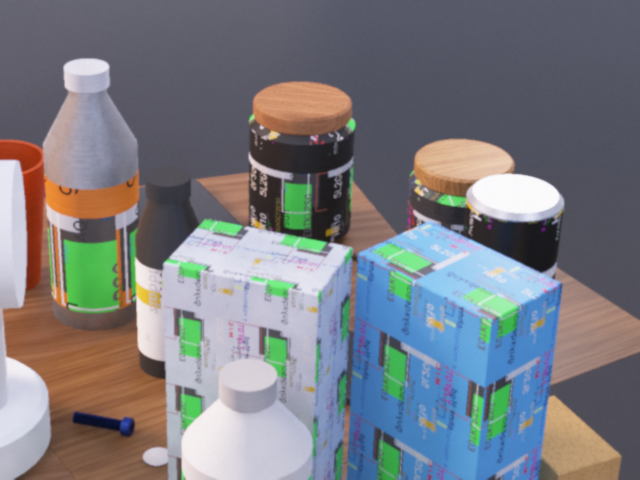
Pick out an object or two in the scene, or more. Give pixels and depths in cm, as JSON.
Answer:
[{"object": "jar", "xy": [301, 161], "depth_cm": 112.1}, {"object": "coin", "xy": [156, 457], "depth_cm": 91.5}]

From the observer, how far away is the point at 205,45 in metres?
3.625

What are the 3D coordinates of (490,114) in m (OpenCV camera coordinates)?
(0.385, -0.284, 3.297)

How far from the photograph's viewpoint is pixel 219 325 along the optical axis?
808 mm

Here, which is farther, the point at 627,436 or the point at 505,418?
the point at 627,436

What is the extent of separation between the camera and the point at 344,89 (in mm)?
3401

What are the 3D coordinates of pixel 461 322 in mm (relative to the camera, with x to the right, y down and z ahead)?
(75, 44, 772)

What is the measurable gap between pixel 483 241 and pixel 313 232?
207 mm

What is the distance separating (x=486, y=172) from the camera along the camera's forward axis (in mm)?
1078

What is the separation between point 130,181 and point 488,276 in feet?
1.038

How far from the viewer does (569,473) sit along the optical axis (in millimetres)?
864

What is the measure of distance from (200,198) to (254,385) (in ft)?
1.624

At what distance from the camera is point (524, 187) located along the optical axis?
99.8cm

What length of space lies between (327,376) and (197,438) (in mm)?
98

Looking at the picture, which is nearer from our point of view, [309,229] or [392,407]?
[392,407]

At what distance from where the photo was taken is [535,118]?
328.5cm

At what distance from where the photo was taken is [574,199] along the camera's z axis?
292.9 cm

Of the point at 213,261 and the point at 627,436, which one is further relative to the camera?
the point at 627,436
